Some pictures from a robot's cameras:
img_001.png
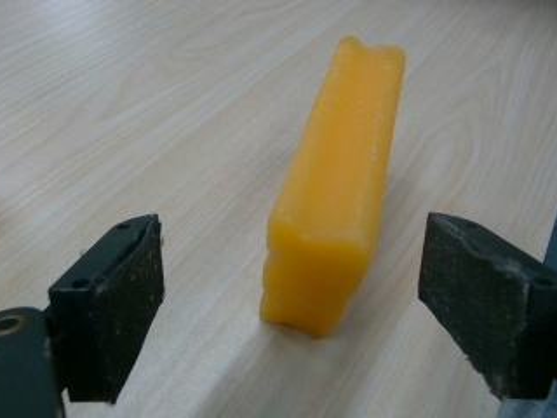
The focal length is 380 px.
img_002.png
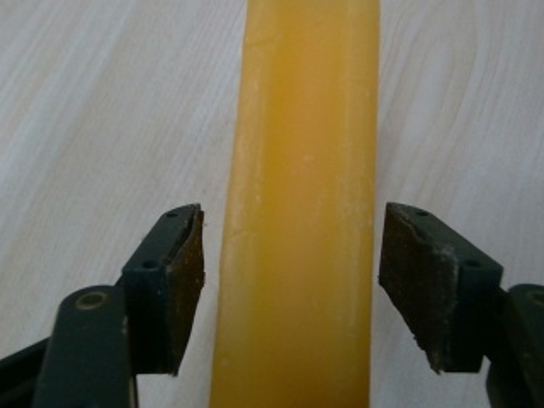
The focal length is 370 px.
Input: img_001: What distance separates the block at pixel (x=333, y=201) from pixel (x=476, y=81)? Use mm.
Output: 225 mm.
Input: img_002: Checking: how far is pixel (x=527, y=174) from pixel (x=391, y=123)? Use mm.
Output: 55 mm.
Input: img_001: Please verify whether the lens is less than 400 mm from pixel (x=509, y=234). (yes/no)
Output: Yes.
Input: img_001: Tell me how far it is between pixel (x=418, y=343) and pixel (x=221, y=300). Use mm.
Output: 81 mm.
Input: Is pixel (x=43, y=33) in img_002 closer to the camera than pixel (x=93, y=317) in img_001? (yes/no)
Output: No.
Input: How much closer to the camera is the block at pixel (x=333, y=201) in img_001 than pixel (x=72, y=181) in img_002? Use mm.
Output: 22 mm.
